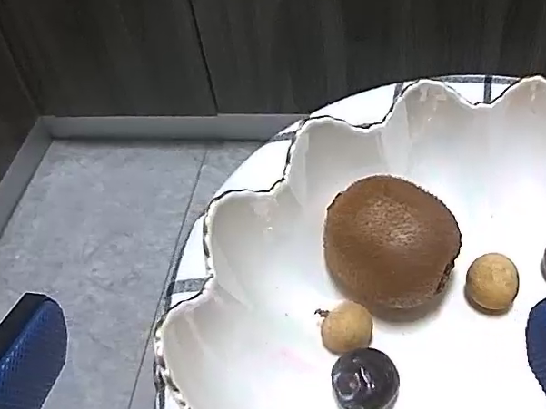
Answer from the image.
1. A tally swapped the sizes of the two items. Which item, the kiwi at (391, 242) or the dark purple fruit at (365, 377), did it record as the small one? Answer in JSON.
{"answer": "the kiwi"}
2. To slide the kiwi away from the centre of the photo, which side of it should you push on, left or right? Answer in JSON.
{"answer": "left"}
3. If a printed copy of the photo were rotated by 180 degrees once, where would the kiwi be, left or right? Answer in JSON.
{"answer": "left"}
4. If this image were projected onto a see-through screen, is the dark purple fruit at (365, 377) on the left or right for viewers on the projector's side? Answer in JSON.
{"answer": "right"}
